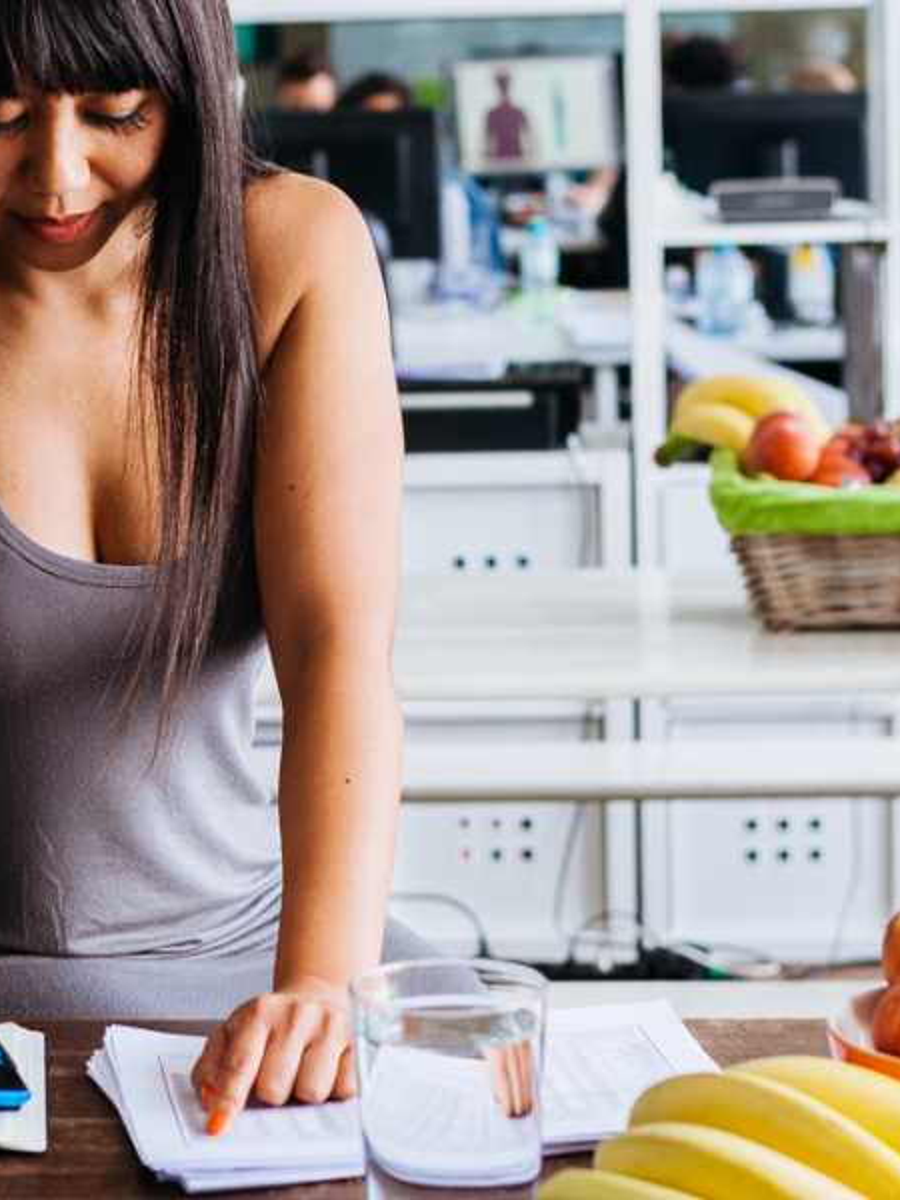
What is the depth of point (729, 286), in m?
4.355
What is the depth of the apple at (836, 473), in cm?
240.6
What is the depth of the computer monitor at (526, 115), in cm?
495.7
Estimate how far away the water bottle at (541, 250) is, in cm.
462.5
